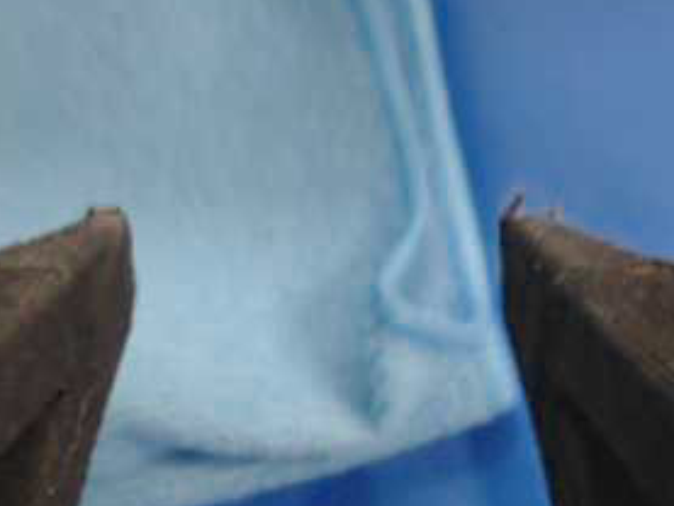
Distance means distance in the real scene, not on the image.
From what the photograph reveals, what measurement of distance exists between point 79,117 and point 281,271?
47 millimetres

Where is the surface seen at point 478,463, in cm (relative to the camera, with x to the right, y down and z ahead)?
(2.4, 3.6, 26.3)

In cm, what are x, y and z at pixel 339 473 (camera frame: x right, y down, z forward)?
(0.0, 3.7, 26.3)

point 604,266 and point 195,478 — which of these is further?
point 195,478

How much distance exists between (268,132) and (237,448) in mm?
58

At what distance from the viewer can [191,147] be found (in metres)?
0.274

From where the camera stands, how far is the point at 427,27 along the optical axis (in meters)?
0.281

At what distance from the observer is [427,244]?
0.267 metres

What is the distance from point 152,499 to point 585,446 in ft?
0.425

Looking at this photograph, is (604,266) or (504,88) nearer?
(604,266)

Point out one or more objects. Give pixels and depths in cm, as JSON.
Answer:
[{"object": "towel", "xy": [18, 62], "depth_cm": 28.0}]

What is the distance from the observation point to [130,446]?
0.836 feet

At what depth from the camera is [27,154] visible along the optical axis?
0.274 meters

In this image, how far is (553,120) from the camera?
0.285 metres

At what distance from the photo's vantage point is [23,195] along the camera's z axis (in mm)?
272

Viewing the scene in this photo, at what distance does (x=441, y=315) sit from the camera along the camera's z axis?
0.260 m
